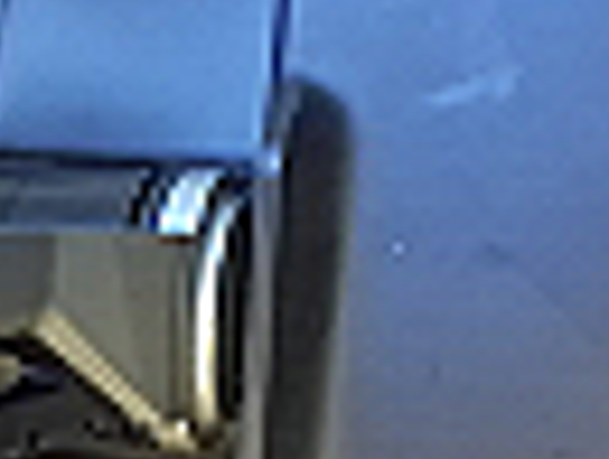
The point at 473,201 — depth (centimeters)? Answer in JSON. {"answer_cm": 40.7}
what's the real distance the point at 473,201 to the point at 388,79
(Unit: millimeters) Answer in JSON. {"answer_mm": 67}
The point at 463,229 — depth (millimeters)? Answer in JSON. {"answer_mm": 406}
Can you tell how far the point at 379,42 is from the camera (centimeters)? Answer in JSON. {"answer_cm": 41.1}
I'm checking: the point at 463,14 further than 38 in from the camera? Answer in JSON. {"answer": false}
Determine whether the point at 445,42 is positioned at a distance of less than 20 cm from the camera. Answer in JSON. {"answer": false}
